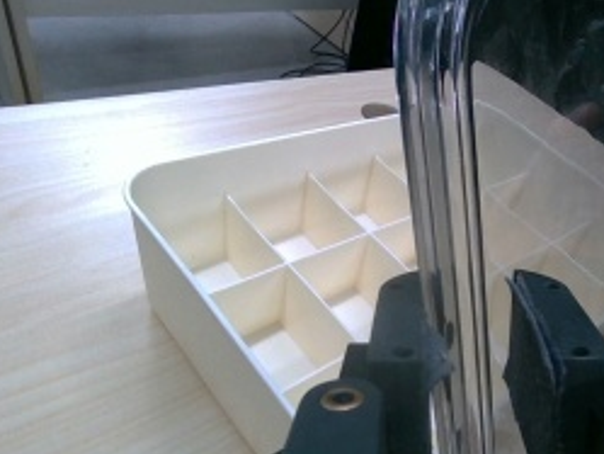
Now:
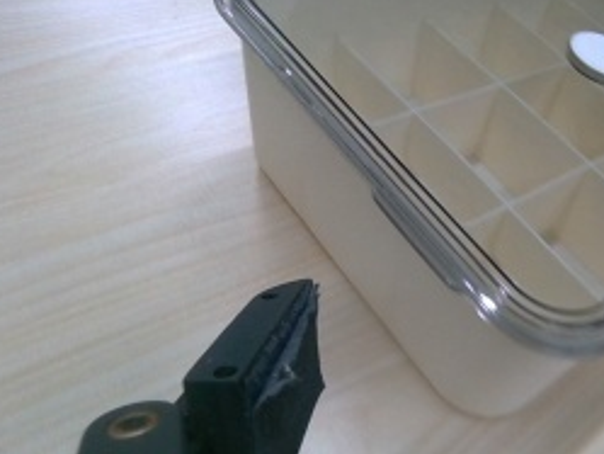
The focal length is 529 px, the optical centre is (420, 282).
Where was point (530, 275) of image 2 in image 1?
hidden
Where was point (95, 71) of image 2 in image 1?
[1, 219]
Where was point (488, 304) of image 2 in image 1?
hidden
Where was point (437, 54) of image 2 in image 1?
[319, 203]
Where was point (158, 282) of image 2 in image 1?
[41, 425]
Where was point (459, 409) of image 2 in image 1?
out of view
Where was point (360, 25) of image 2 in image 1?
[246, 184]
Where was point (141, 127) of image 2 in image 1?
[41, 272]
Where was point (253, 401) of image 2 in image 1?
on the gripper
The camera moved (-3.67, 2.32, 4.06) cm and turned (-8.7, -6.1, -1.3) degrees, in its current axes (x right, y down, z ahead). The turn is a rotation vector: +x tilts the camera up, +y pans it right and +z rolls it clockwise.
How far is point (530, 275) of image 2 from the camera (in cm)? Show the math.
Match in image 1: hidden, so can't triangulate
Depth: about 22.0 cm
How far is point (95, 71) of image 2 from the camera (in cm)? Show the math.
Match in image 1: (1, 219)
Lens distortion: small
With the camera's turn undone = (1, 219) rotated by (8.7, 6.1, 1.3) degrees = (77, 135)
Shift in y = 135 - 71 = 64 px
Pixels from centre = 135 - 282 = -147 px
Depth = (focal length * move down - pixels from centre * move ahead) / shift = (529 * 2.32 - (-147) * 4.06) / 64 = (1227.28 - (-596.82)) / 64 = 1824.1 / 64 = 28.5 cm
